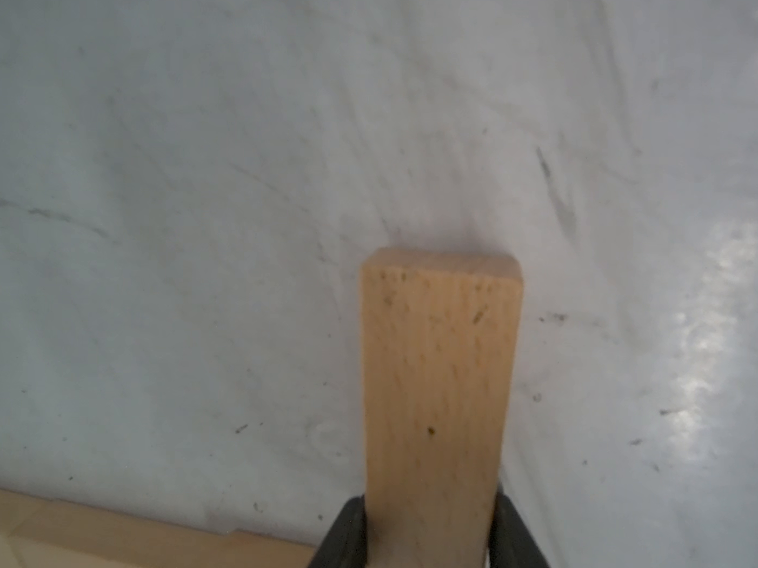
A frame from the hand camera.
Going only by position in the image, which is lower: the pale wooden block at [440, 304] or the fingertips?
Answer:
The fingertips are lower in the image.
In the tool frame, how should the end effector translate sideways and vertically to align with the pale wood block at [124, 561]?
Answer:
To line the gripper up with the pale wood block at [124, 561] in its own frame, it should move 96 millimeters left and 29 millimeters down.
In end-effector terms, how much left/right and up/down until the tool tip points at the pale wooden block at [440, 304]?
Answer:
The alignment correction needed for the pale wooden block at [440, 304] in the gripper's own frame is 1 millimeter to the right and 60 millimeters up.
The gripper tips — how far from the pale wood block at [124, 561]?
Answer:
Measured at the fingertips, my distance to the pale wood block at [124, 561] is 101 millimeters.
